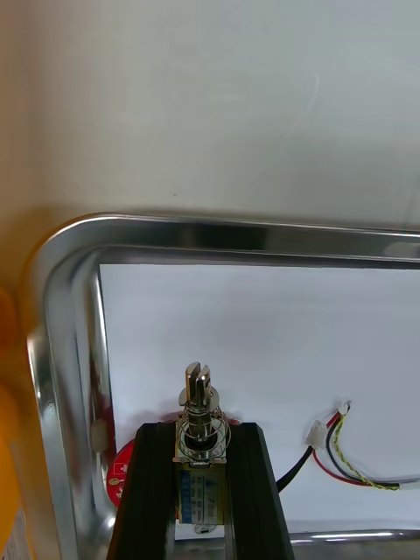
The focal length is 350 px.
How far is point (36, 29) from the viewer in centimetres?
12.3

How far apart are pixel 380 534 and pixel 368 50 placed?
32.0 centimetres

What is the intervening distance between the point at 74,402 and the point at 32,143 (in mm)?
126

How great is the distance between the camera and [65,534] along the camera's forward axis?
0.19 meters

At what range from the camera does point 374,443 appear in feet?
0.72

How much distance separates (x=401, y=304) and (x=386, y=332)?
0.058ft

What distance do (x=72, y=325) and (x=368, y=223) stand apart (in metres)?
0.15

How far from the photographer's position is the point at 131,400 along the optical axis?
19.1cm

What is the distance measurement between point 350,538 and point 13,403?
0.26 m

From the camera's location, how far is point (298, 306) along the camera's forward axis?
17.5 cm

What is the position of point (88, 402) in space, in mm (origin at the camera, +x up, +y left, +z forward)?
(-70, 61, 185)

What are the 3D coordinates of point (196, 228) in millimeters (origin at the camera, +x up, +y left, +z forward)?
(16, 2, 130)

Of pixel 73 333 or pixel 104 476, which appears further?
pixel 104 476

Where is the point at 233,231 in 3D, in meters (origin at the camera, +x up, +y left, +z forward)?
(0.015, -0.012, 0.131)

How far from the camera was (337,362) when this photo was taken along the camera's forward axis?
0.19 metres

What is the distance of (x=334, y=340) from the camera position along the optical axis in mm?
185

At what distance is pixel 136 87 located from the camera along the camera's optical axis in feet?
0.44

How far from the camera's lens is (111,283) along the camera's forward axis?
0.16 m

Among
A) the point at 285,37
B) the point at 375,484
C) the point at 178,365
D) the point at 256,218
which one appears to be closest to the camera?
the point at 285,37

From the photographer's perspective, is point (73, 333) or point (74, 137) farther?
point (73, 333)

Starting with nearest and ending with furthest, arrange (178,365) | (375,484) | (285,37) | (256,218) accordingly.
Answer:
(285,37)
(256,218)
(178,365)
(375,484)

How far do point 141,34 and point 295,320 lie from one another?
0.14m

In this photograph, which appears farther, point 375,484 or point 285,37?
point 375,484
